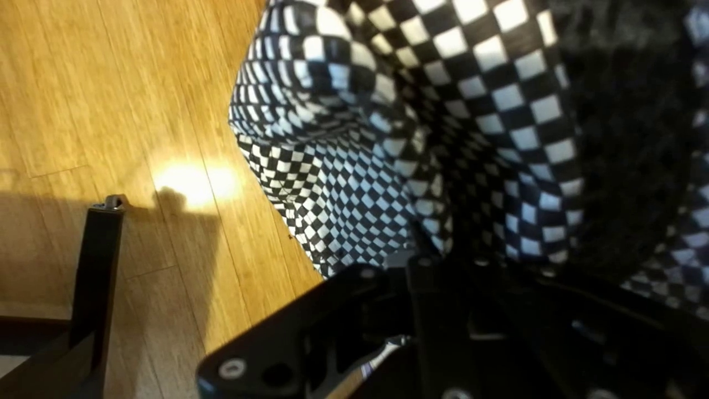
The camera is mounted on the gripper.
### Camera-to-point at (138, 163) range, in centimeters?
approximately 110.8cm

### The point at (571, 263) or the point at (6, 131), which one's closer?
the point at (571, 263)

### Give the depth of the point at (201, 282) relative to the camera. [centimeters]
approximately 115.8cm

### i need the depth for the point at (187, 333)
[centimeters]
approximately 115.9cm

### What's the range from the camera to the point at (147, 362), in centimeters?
approximately 114.4cm

